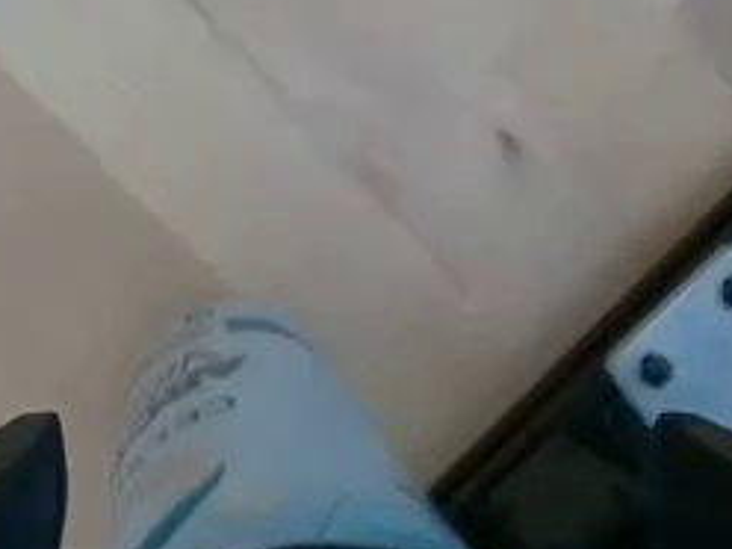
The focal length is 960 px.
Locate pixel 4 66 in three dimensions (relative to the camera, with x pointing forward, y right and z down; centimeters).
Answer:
(24.1, -9.3, -5.4)

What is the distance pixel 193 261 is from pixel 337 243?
0.039 metres

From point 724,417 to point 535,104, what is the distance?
9.7 cm

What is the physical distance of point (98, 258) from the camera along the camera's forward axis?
252 mm

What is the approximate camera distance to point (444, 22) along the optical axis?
259mm

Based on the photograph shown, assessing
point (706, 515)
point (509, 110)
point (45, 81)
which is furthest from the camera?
point (509, 110)

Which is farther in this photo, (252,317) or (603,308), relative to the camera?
(603,308)

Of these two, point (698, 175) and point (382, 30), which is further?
point (698, 175)

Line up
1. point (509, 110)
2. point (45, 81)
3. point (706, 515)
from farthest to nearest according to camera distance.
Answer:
point (509, 110)
point (45, 81)
point (706, 515)

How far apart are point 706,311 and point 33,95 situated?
186 mm

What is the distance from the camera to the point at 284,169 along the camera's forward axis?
10.13 inches

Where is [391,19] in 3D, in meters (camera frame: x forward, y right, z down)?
(0.257, 0.006, -0.067)

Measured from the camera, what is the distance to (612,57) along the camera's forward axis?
0.881 ft

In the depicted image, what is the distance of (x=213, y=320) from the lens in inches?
9.57

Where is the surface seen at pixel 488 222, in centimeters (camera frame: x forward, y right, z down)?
(26.9, 3.3, -1.4)

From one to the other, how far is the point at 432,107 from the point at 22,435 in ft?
0.610

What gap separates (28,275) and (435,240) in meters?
0.110

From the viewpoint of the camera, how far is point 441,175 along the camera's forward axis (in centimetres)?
26.5

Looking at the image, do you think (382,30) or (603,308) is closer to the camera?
(382,30)

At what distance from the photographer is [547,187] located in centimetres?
27.1

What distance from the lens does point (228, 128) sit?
0.253 meters

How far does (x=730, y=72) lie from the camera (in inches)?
10.82

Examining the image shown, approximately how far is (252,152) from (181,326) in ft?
0.164
